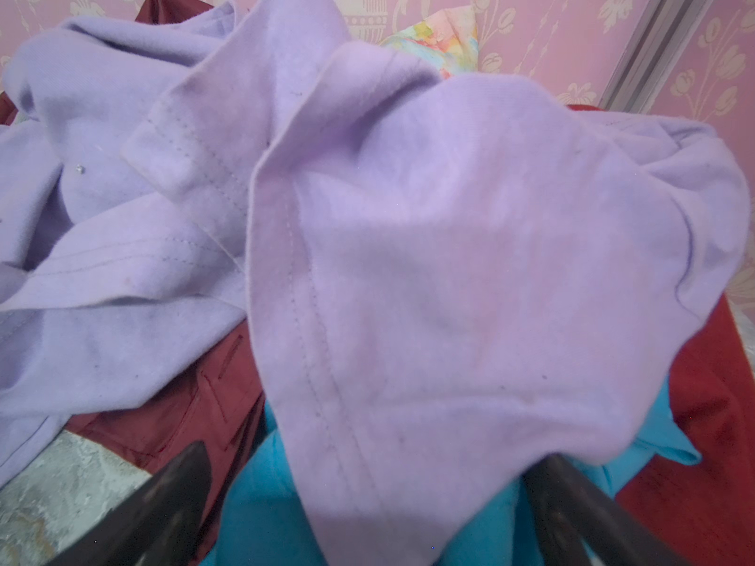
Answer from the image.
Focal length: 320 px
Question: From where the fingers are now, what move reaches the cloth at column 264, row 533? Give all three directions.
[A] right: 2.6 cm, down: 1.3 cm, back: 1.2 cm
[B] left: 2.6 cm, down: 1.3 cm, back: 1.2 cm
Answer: B

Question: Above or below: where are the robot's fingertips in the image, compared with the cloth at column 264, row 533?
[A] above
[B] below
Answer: A

